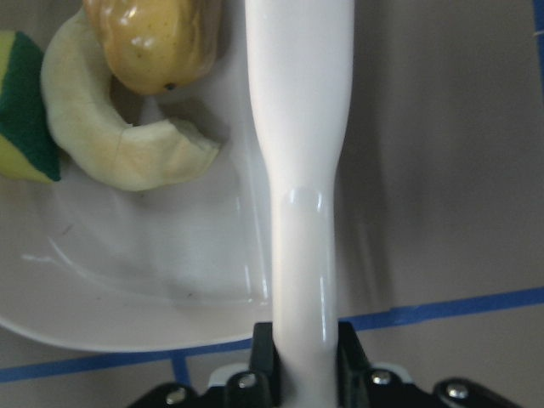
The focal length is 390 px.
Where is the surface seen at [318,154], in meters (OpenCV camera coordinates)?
(0.016, -0.018, 0.138)

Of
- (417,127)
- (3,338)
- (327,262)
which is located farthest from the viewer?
(3,338)

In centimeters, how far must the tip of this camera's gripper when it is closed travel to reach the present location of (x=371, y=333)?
9.1

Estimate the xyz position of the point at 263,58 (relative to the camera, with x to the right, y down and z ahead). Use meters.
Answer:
(-0.003, -0.051, 0.136)

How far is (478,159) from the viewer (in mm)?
216

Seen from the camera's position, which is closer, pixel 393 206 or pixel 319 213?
pixel 319 213

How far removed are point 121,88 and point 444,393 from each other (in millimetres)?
209

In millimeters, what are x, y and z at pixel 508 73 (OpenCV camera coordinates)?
(125, -70, 208)

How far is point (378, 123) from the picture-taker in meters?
0.22

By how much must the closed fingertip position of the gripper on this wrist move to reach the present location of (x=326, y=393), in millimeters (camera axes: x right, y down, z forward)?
(6, 6, -27)

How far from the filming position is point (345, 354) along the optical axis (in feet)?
0.44

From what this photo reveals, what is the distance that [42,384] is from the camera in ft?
0.87

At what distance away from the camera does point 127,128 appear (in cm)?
20.1

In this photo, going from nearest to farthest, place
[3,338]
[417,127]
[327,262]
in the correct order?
[327,262] < [417,127] < [3,338]

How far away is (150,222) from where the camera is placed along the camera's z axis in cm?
23.3

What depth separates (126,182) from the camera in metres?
0.20

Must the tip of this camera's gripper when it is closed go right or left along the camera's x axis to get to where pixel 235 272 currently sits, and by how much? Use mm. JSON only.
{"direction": "left", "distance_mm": 35}

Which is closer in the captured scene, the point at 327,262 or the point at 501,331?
the point at 327,262

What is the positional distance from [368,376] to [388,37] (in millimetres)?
173

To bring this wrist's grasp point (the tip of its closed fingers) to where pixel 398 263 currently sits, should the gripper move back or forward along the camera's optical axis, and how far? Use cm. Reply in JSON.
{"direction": "forward", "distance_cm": 6.8}

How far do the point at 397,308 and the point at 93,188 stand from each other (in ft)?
0.63

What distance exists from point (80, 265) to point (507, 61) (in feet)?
0.88

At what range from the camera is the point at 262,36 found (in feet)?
0.45

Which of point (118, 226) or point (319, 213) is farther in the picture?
point (118, 226)

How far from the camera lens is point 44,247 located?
241 millimetres

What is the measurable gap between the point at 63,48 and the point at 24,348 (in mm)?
196

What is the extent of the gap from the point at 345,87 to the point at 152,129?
103mm
